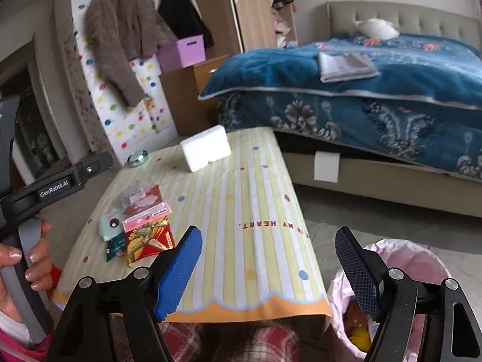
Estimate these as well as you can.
Give your best guess for how wide the white foam block at (209, 146) is.
~6.8 centimetres

the depth at the white foam block at (209, 146)?
~43.3 centimetres

How far does the camera sit from the pink-lined trash bin at (421, 264)?
~34.2 centimetres

